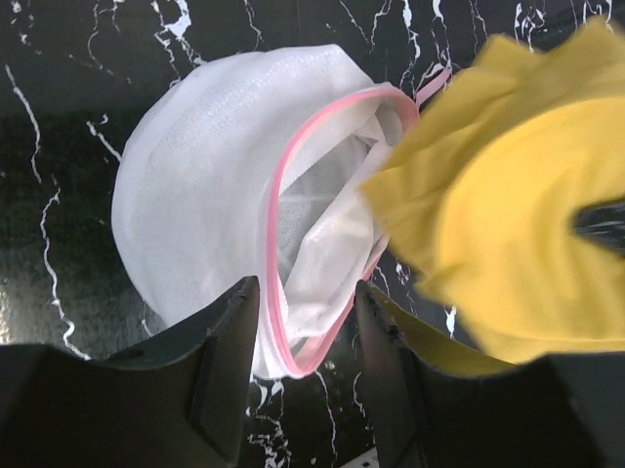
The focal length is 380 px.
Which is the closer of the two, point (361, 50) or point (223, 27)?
point (223, 27)

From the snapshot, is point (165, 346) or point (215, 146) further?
point (215, 146)

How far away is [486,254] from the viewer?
18.4cm

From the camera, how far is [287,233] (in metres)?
0.251

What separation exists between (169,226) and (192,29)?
116 mm

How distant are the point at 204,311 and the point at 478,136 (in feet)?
0.484

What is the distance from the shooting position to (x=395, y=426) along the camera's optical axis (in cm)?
8.6

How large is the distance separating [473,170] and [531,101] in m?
0.043

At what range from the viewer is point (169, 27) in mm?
208

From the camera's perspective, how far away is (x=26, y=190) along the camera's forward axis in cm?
18.5

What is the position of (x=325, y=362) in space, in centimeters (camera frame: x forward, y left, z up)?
(28.4, -0.9, -9.3)

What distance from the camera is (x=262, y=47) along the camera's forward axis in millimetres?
234

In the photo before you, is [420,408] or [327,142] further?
[327,142]

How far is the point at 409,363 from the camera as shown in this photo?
76 millimetres

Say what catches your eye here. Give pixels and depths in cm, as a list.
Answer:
- laundry bag (196,166): 18.5 cm
- bra (518,224): 18.7 cm

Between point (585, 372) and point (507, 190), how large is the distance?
0.167m

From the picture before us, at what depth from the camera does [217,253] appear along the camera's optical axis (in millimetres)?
186

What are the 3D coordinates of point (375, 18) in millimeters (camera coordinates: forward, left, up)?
(272, -44, 158)
